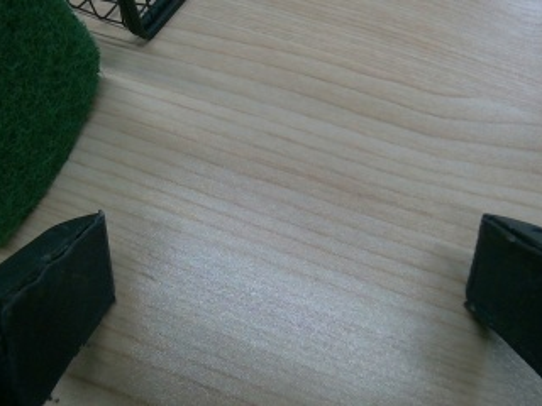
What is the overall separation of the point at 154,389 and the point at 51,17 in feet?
0.316

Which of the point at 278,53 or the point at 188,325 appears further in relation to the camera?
the point at 278,53

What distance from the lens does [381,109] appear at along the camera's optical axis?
12.5cm

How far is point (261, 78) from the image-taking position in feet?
0.427

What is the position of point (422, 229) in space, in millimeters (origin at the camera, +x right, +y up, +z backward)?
(43, -7, -106)

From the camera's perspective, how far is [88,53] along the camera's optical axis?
0.110 m

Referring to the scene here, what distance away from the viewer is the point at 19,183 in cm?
9.4

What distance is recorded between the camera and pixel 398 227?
0.347 feet

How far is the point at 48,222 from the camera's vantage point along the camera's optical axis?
10.3 cm

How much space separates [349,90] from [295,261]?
65mm

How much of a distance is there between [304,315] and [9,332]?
64 millimetres

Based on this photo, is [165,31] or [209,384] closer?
[209,384]

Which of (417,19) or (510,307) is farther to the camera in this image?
(417,19)

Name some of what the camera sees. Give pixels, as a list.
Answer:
- basket [139,16]

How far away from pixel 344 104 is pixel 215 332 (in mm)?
84

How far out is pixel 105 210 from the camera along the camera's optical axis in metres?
0.106

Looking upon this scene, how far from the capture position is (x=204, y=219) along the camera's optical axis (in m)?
0.105

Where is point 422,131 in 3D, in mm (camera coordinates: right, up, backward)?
(49, 23, -121)
